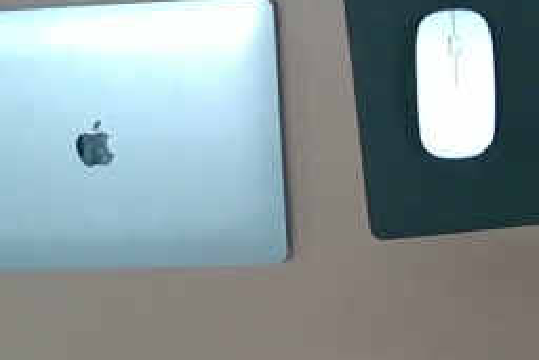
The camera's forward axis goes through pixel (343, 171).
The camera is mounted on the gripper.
Find the white mouse in the camera frame (x right, y forward, z up) and report its coordinates in meters.
=> (0.084, 0.610, 0.081)
Where in 3D space is the silver laptop, relative to the camera? Use the camera axes x right, y forward, z up and give the answer in meters.
=> (-0.190, 0.653, 0.028)
